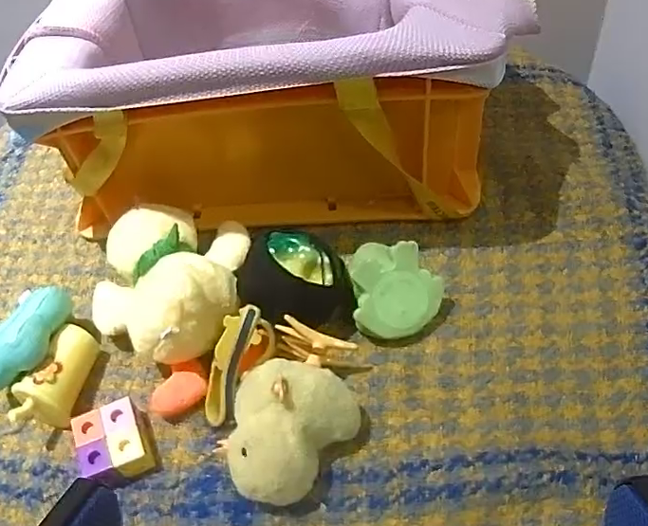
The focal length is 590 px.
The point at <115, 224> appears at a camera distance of 36.2 centimetres.
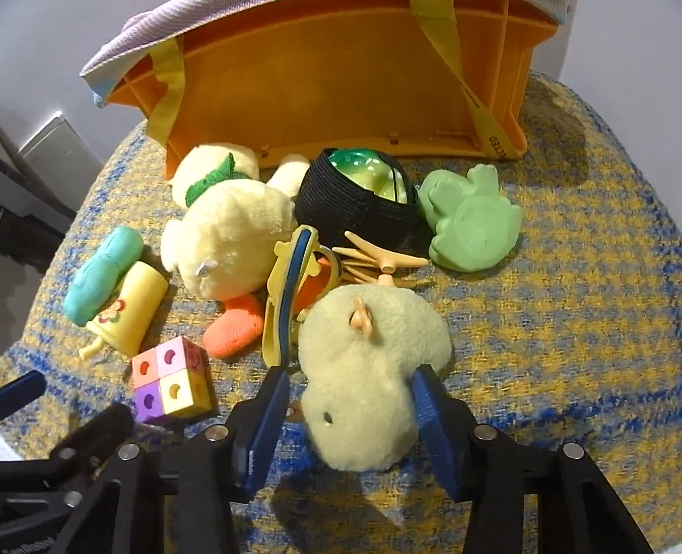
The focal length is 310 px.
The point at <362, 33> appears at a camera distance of 12.1 centimetres.
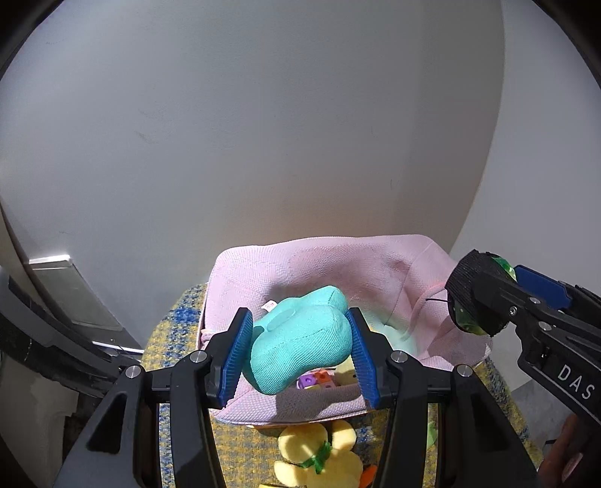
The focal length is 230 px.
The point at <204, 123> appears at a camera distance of 24.8 centimetres.
